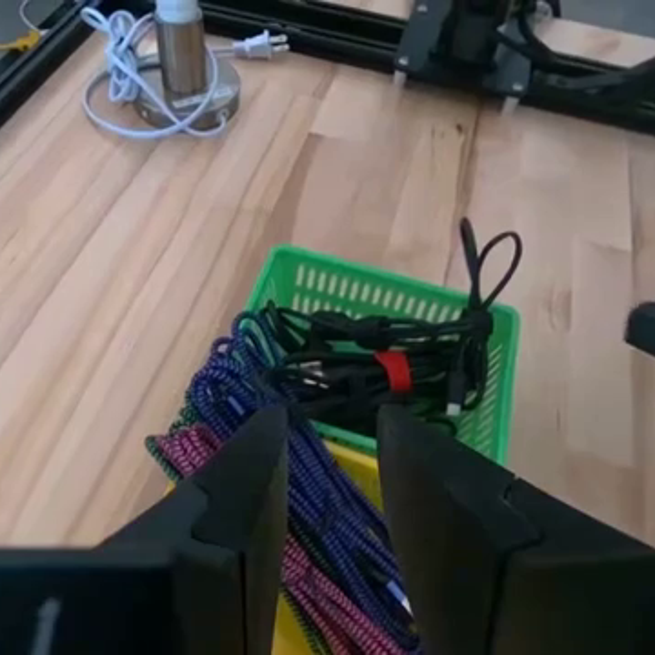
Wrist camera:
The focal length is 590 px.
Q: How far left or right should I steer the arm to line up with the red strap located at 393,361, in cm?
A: 5.2 cm to the right.
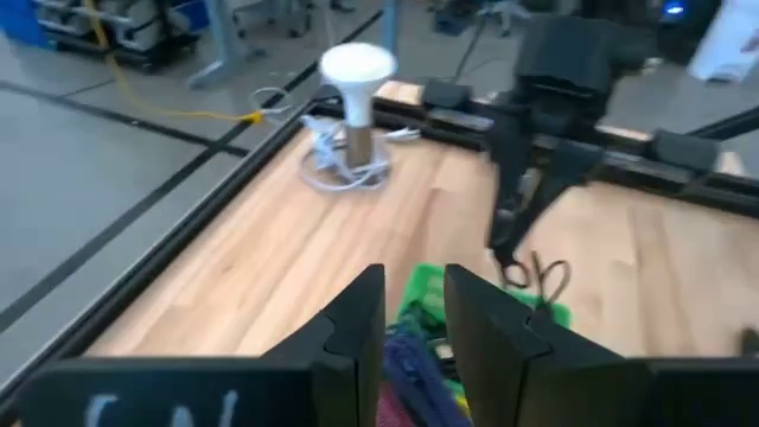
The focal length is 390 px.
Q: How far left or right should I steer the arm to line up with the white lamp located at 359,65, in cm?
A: 3.9 cm to the left.
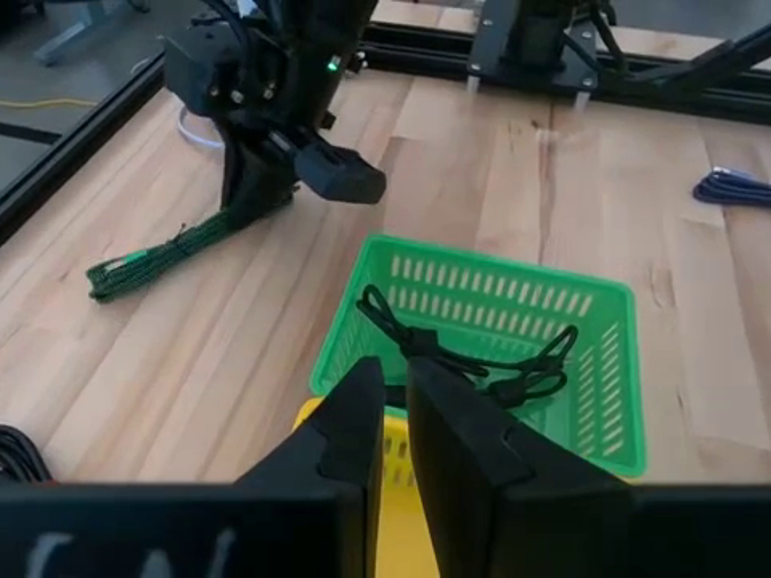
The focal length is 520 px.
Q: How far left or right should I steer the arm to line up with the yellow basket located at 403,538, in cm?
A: 1.6 cm to the right.
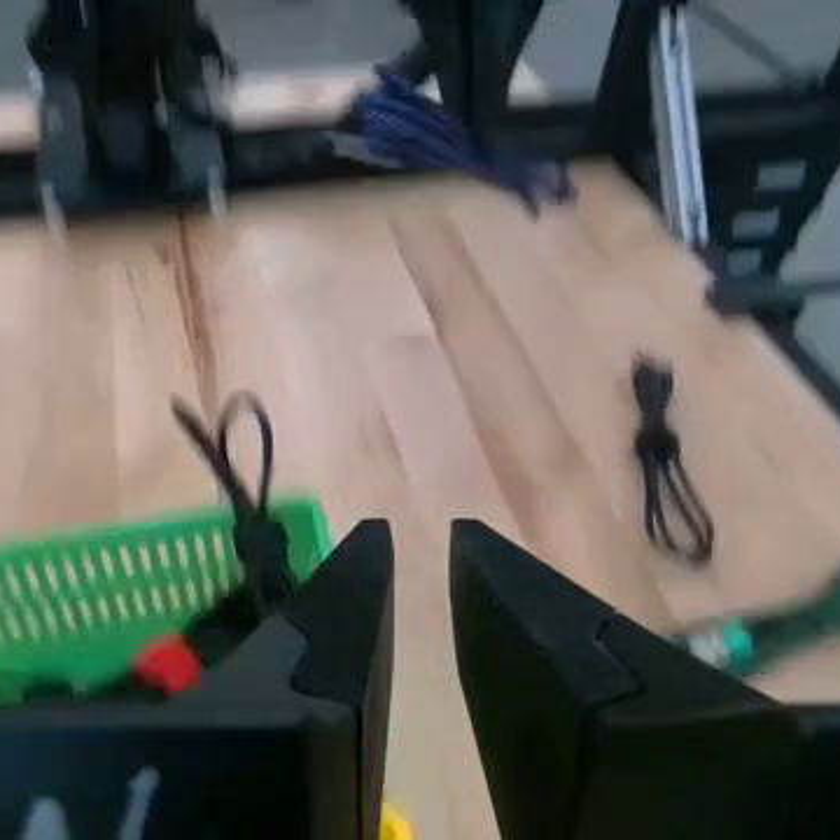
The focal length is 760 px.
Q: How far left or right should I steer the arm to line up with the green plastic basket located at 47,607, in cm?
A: 13.1 cm to the left.
